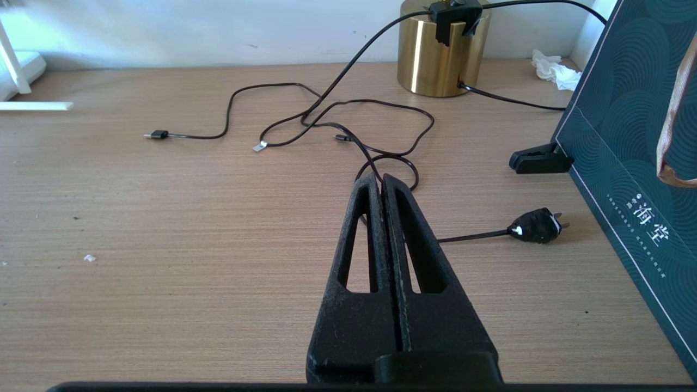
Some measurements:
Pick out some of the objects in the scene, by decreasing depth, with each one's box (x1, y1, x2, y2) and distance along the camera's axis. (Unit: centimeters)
- white crumpled tissue: [531, 49, 581, 91], 51.7 cm
- gold metal cylinder: [398, 0, 491, 97], 47.6 cm
- white plastic object: [0, 101, 74, 111], 47.2 cm
- black clip: [509, 143, 574, 174], 38.8 cm
- black power plug: [507, 207, 569, 243], 33.3 cm
- dark teal box: [553, 0, 697, 382], 31.1 cm

